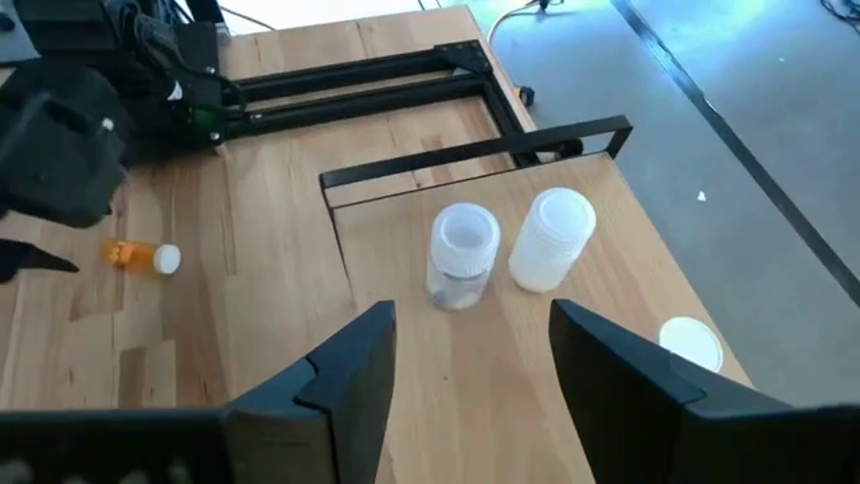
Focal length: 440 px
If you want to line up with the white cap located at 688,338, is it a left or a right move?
right

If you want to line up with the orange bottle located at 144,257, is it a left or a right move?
left

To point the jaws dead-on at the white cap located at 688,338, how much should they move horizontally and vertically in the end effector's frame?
right 0.094 metres, then down 0.046 metres

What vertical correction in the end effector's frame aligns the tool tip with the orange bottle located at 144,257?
down 0.102 metres

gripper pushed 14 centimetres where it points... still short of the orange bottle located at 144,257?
yes

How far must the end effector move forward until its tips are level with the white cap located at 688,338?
about 0.060 metres

